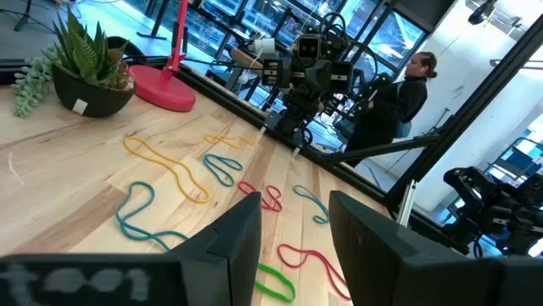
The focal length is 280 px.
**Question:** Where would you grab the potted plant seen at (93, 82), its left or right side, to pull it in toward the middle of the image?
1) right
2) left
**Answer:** 1

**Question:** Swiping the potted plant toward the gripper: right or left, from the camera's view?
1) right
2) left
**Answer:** 1

